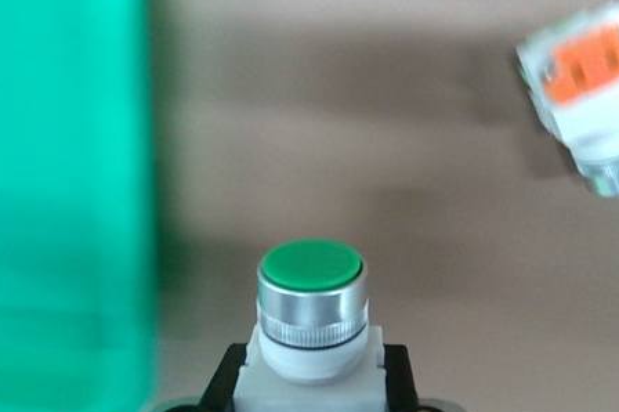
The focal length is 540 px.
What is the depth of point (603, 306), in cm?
24.4
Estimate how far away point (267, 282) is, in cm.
12.2
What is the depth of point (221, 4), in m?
0.200
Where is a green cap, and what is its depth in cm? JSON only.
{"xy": [304, 266], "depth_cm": 12.7}
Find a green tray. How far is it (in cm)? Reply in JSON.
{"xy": [31, 263], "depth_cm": 24.3}
